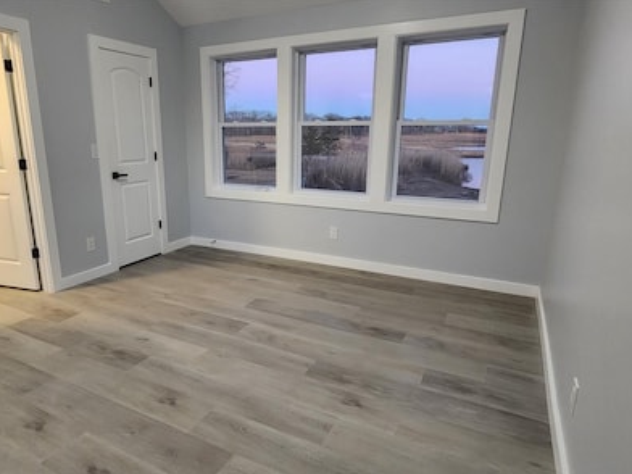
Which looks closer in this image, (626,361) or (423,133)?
(626,361)

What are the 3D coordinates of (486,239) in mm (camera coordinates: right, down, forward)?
(1375, 20, 3510)

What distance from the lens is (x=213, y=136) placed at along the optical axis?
4.36 meters

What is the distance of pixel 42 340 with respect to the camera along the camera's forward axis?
2.47 metres

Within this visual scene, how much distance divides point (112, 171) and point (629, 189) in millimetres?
3690

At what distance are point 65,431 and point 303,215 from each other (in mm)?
2844

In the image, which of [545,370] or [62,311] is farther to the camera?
[62,311]

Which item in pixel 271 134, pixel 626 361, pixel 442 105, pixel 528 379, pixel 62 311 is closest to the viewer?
pixel 626 361

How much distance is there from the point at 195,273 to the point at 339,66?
7.68 feet

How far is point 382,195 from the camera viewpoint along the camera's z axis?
3.77 meters

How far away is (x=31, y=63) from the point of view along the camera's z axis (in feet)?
9.40

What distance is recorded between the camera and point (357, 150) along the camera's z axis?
12.8 feet

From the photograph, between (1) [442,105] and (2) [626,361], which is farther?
(1) [442,105]

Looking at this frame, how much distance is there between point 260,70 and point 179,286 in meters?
2.31

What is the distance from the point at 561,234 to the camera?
266 cm

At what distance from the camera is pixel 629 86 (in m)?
1.47

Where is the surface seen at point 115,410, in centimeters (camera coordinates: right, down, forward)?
(-97, 83, 188)

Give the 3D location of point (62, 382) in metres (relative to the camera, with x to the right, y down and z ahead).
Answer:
(-1.36, 0.78, 2.06)

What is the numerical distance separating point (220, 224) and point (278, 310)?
1881 millimetres

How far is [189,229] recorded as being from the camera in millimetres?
4763

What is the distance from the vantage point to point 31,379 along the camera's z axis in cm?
207

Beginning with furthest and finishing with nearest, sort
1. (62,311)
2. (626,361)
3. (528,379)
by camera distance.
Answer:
(62,311), (528,379), (626,361)

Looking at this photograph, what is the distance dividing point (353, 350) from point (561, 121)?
224 centimetres
